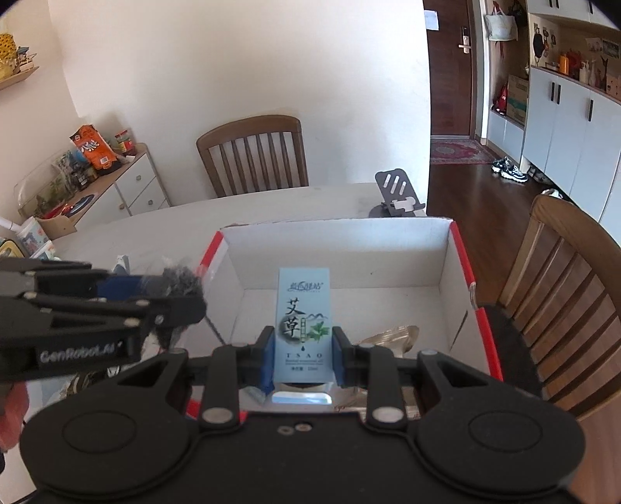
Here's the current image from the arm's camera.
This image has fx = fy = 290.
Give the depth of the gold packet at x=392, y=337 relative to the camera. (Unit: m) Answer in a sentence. Looking through the camera, the gold packet at x=392, y=337 is about 0.269 meters away.
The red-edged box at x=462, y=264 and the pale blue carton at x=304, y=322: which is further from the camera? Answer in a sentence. Of the red-edged box at x=462, y=264 and the pale blue carton at x=304, y=322, the more remote from the camera is the red-edged box.
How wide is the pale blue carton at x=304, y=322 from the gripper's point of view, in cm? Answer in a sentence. The real width of the pale blue carton at x=304, y=322 is roughly 2.7 centimeters.
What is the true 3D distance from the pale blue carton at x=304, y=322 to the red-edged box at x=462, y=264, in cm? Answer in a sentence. Taking depth into account, the pale blue carton at x=304, y=322 and the red-edged box at x=462, y=264 are 19.0 centimeters apart.
